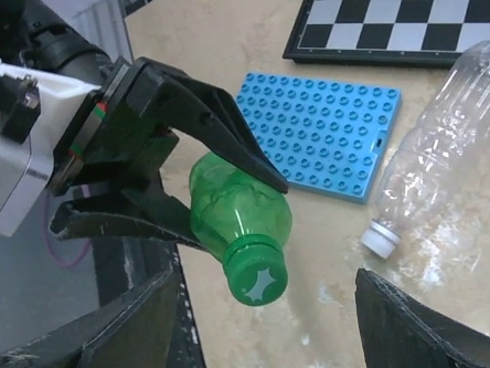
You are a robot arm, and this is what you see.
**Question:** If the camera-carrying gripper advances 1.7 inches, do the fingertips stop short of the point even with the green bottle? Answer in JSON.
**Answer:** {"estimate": true}

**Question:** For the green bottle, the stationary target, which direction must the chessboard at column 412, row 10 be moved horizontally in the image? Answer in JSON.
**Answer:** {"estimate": "left"}

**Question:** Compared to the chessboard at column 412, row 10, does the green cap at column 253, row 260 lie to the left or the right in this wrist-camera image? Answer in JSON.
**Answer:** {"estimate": "left"}

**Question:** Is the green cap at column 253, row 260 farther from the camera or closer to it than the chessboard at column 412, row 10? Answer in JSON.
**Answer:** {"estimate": "closer"}

